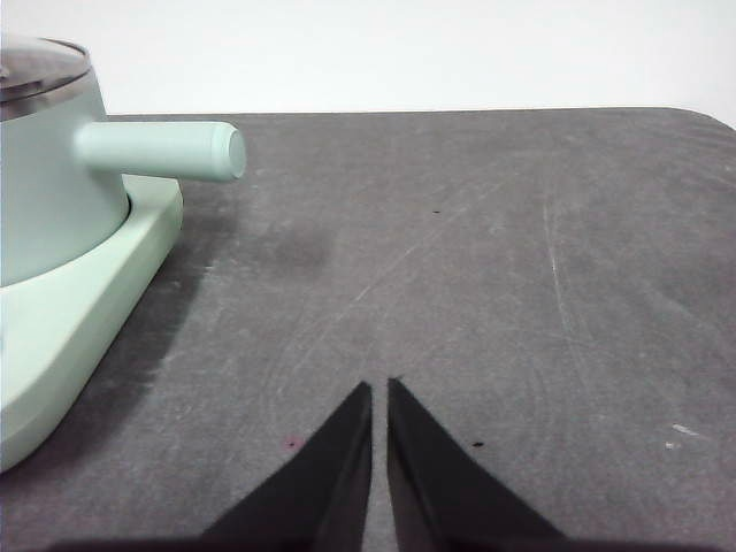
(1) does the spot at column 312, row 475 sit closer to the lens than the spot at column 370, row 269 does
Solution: yes
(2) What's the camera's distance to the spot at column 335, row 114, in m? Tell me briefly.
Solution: Estimated at 0.693m.
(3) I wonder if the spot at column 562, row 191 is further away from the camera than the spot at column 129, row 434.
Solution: yes
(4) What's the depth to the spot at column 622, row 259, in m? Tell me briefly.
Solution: I'd estimate 0.391m.
